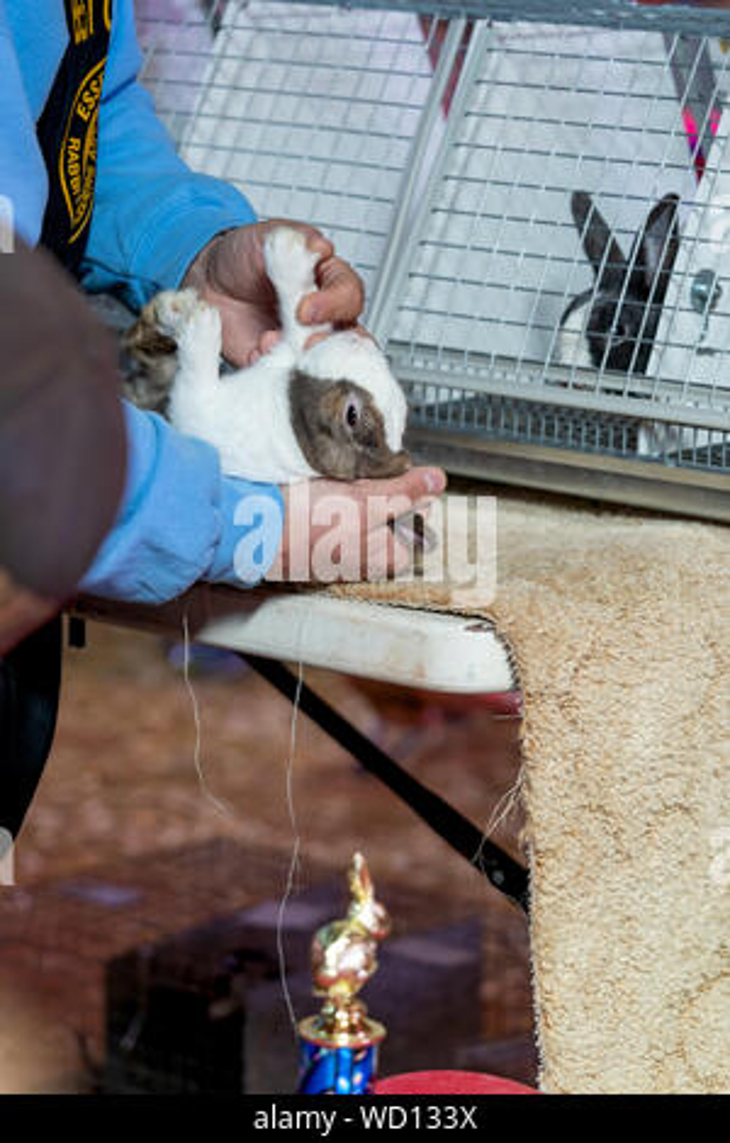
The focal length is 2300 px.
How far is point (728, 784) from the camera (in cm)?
204.0
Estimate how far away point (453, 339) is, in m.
2.564
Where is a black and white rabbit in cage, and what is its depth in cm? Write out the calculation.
Position in the image: (621, 300)
Edge pixels: (592, 198), (638, 448)
Apparent size = sqrt((638 - 592)^2 + (448 - 198)^2) = 254 px
Actual size: about 27.4 cm
Depth = focal length * actual size / apparent size = 2300 * 27.4 / 254 = 248.1 cm
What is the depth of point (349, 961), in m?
1.913
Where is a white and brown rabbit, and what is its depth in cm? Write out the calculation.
Position in the image: (276, 390)
Edge pixels: (135, 327), (407, 455)
Apparent size = sqrt((407 - 135)^2 + (455 - 327)^2) = 301 px
Actual size: about 28.6 cm
Depth = focal length * actual size / apparent size = 2300 * 28.6 / 301 = 218.5 cm
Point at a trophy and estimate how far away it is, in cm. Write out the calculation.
Position in the image: (341, 1005)
Edge pixels: (332, 1093), (361, 854)
Apparent size = sqrt((361 - 332)^2 + (1093 - 854)^2) = 241 px
Actual size: about 20.0 cm
Depth = focal length * actual size / apparent size = 2300 * 20.0 / 241 = 190.9 cm
